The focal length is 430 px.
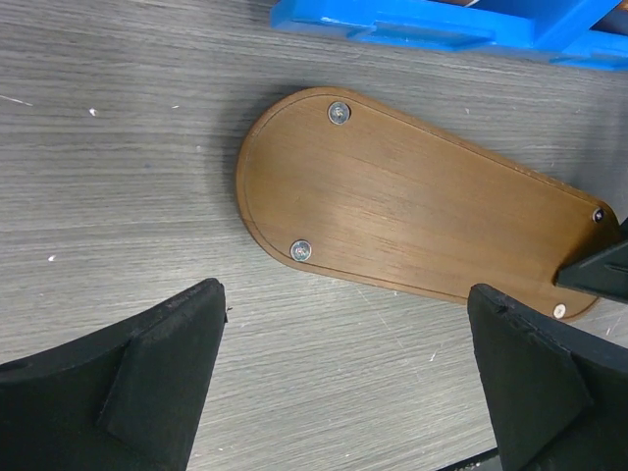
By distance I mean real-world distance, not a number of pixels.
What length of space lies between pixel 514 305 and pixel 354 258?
14.0cm

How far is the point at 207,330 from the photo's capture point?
0.439 ft

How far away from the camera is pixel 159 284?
237mm

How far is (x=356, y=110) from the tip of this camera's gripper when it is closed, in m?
0.116

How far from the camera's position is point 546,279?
311 millimetres

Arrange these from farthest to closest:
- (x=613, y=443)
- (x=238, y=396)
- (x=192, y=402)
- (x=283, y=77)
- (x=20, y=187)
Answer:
(x=238, y=396) > (x=283, y=77) > (x=20, y=187) > (x=192, y=402) > (x=613, y=443)

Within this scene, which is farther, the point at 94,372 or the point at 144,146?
the point at 144,146

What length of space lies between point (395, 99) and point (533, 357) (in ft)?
0.677

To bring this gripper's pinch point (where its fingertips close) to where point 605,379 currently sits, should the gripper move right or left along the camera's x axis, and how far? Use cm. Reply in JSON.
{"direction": "right", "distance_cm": 3.6}

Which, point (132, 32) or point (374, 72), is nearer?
point (132, 32)

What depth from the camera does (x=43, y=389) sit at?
0.214 ft

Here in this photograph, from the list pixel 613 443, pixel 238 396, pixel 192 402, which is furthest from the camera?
pixel 238 396

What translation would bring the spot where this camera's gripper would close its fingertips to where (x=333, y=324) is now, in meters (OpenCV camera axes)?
(0.002, 0.041, 0.136)

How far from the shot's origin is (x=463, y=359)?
34.2 centimetres

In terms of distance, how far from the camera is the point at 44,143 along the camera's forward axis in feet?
0.667

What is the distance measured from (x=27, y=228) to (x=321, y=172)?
0.142m

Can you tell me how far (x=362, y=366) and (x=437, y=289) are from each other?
0.261 feet

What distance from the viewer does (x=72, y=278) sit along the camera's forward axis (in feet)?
0.724

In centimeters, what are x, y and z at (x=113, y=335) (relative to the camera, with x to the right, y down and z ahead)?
(-4.4, 2.2, 9.7)

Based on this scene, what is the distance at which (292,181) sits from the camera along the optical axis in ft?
0.730

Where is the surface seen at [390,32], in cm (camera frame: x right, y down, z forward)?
(3.9, -10.4, 21.4)

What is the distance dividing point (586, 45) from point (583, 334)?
0.222 meters

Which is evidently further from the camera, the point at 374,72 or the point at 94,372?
the point at 374,72

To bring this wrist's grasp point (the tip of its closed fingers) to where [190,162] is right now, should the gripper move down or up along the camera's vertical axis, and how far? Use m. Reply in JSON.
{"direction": "up", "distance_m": 0.057}

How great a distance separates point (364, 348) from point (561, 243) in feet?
0.563

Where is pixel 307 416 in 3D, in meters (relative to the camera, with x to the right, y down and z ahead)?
(-0.004, 0.126, 0.295)

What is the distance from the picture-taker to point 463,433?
364 millimetres
